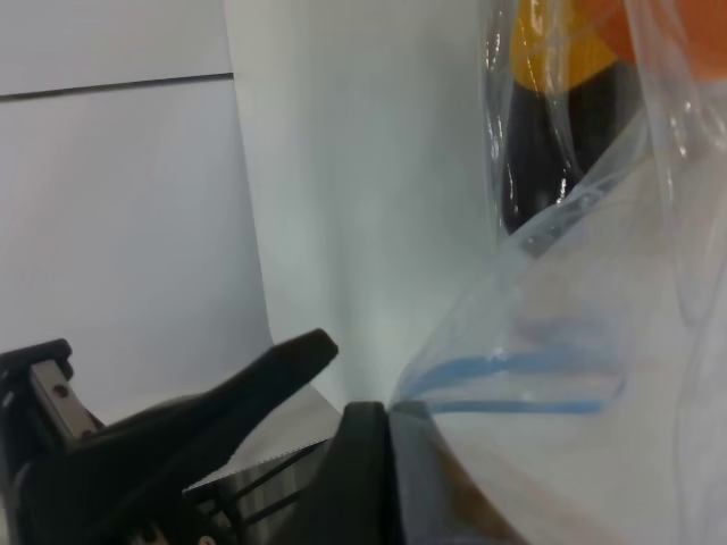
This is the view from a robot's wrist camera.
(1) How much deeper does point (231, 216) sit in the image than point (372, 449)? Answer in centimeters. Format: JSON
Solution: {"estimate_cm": 79.5}
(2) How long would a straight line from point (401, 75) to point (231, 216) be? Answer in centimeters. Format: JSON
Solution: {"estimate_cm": 46.6}
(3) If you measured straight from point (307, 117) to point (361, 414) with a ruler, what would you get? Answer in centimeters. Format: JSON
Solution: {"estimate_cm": 55.6}
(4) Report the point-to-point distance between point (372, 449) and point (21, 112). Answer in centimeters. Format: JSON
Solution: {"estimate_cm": 75.2}
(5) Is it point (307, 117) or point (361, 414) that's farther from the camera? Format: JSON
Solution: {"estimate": "point (307, 117)"}
